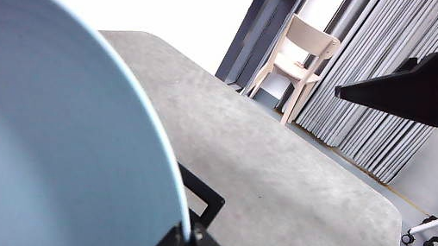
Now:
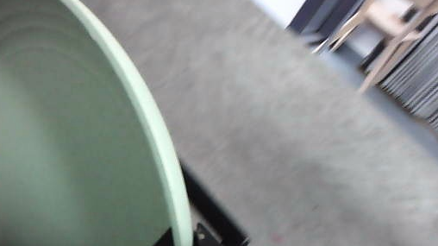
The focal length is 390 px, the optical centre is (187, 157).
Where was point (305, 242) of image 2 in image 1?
[257, 218]
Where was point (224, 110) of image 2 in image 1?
[185, 137]
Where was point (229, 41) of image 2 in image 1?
[177, 89]
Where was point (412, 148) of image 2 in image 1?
[321, 156]
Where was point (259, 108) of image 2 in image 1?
[208, 134]
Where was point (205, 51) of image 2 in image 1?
[162, 97]
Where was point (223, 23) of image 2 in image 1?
[170, 77]
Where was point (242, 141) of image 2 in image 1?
[202, 156]
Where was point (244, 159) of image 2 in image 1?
[206, 168]
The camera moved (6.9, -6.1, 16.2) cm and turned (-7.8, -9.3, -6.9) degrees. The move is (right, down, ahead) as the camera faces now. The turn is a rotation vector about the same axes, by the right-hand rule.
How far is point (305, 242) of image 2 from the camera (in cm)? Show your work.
Same point in image 1: (257, 218)
Lens distortion: small
Without the rotation = (257, 218) rotated by (7.8, 9.3, 6.9) degrees = (318, 178)
Disparity in y = 178 - 242 = -64 px
Pixels from centre = 178 - 157 = 21 px
Depth = (focal length * move down - pixels from centre * move ahead) / disparity = (390 * (-6.1) - 21 * 16.2) / (-64) = (-2379 - 340.2) / (-64) = -2719.2 / (-64) = 42.5 cm
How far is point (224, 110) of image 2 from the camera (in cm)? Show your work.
Same point in image 1: (185, 137)
Lens distortion: small
Without the rotation = (185, 137) rotated by (7.8, 9.3, 6.9) degrees = (255, 86)
Disparity in x = 255 - 224 = 31 px
Pixels from centre = 255 - 187 = 68 px
Depth = (focal length * move right - pixels from centre * move ahead) / disparity = (390 * 6.9 - 68 * 16.2) / 31 = (2691 - 1101.6) / 31 = 1589.4 / 31 = 51.3 cm
